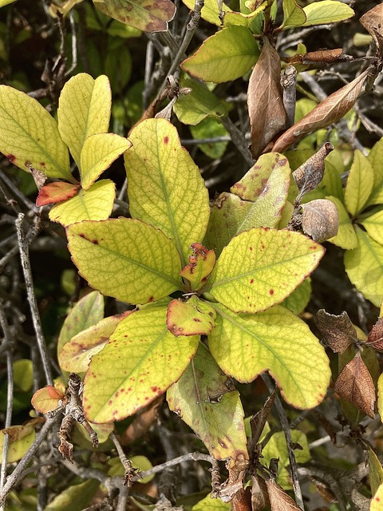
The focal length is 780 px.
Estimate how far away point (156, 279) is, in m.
0.293
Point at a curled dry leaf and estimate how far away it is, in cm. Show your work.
Position in the image: (265, 100)
Edge pixels: (255, 157), (268, 41)
Span in pixels = sqrt((268 - 255)^2 + (157 - 41)^2) = 117 px
Physical span ≈ 4.9 cm
Depth = focal length * physical span / span in pixels = 780 * 4.9 / 117 = 32.7 cm
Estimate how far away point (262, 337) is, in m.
0.283
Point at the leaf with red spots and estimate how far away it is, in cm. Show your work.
Position in the image: (272, 353)
Edge pixels: (216, 322), (328, 383)
Span in pixels = sqrt((328 - 216)^2 + (383 - 322)^2) = 128 px
Physical span ≈ 4.5 cm
Depth = focal length * physical span / span in pixels = 780 * 4.5 / 128 = 27.4 cm
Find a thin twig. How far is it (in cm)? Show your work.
Position in the image: (33, 296)
Edge pixels: (18, 215), (49, 384)
Span in pixels = sqrt((49 - 18)^2 + (384 - 215)^2) = 172 px
Physical span ≈ 7.5 cm
Depth = focal length * physical span / span in pixels = 780 * 7.5 / 172 = 34.0 cm
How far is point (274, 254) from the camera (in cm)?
27.4
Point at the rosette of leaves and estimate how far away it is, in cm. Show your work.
Position in the image: (195, 299)
Edge pixels: (143, 121), (243, 454)
Span in pixels = sqrt((243 - 143)^2 + (454 - 121)^2) = 348 px
Physical span ≈ 12.6 cm
Depth = focal length * physical span / span in pixels = 780 * 12.6 / 348 = 28.2 cm
